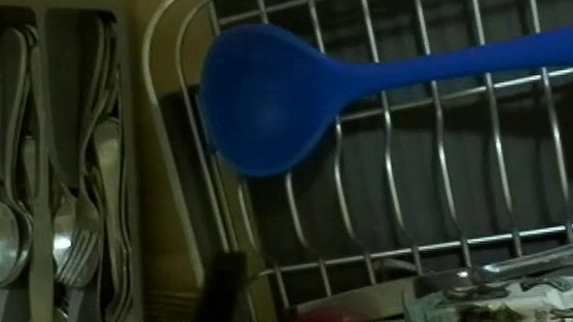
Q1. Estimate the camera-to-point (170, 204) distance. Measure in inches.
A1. Roughly 22.0 in.

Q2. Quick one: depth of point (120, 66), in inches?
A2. Roughly 19.9 in.

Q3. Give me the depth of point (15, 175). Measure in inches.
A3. Roughly 22.2 in.

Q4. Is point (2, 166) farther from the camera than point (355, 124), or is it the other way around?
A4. Point (2, 166).

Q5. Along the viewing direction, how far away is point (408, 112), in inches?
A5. Roughly 17.5 in.

